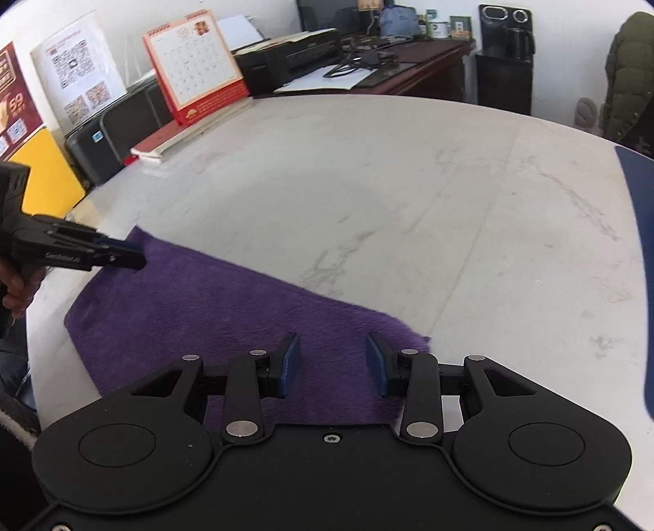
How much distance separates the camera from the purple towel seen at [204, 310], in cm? around 21.9 cm
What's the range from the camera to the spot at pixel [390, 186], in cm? around 28.3 cm
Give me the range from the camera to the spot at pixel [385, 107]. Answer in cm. around 44.2 cm
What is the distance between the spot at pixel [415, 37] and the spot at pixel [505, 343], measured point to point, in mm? around 1627 mm
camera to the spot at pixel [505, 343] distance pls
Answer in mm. around 156 mm
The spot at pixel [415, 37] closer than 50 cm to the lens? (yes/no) no
